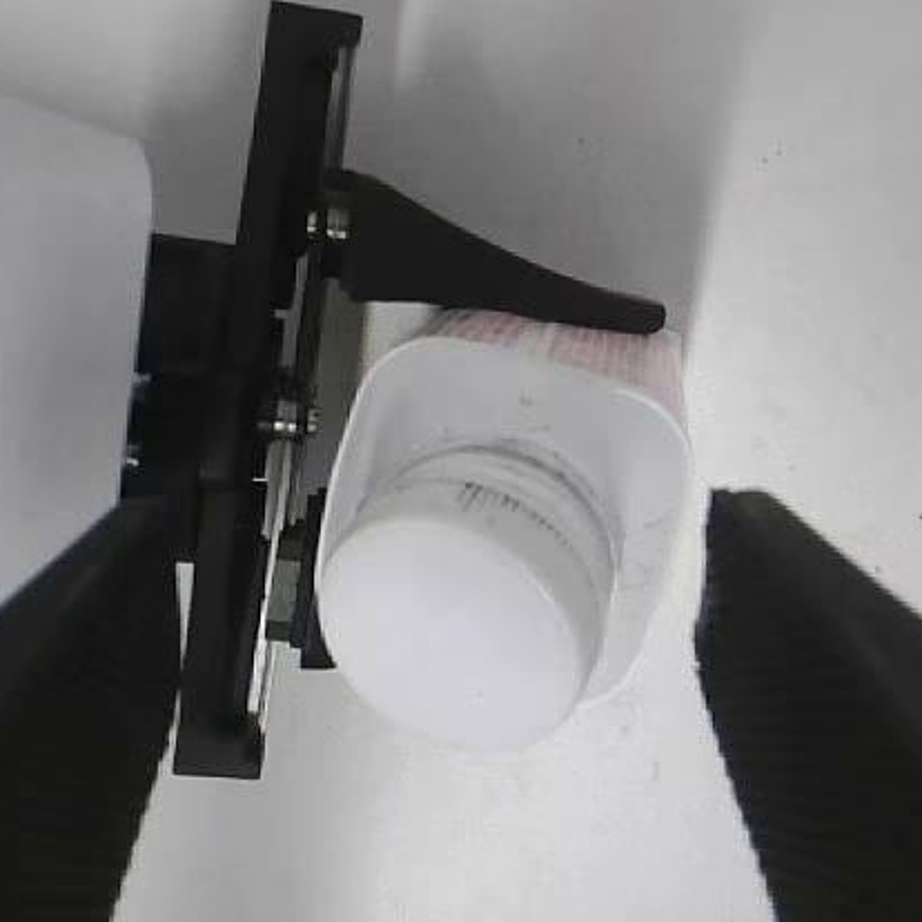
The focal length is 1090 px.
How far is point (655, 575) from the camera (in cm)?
16.9
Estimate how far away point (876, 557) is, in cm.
26.1
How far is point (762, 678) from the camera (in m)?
0.101
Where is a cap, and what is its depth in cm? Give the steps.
Location: (468, 624)
Endpoints: (405, 724), (536, 461)
Size in pixels = sqrt((536 - 405)^2 + (724 - 461)^2) = 294 px
Actual size: about 4.1 cm
Distance from the camera = focal length * actual size / size in pixels = 1090 * 4.1 / 294 = 15.2 cm
